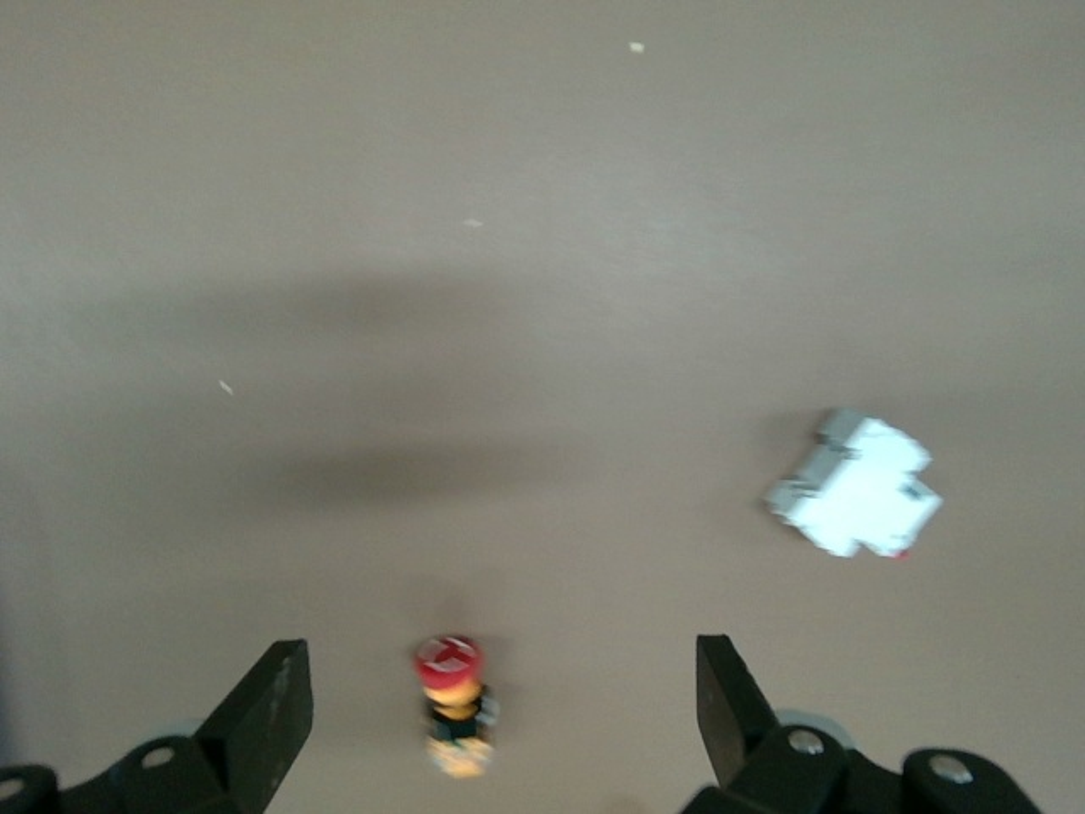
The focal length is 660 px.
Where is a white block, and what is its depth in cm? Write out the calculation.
Pixel: (853, 485)
Edges: (819, 549), (902, 431)
Apparent span = √((902 - 819)² + (549 - 431)²) = 144 px
True span ≈ 8.1 cm
Distance = focal length × true span / apparent span = 660 × 8.1 / 144 = 37.1 cm
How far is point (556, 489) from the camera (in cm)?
39.6
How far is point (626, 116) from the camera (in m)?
0.357
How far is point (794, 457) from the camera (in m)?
0.402
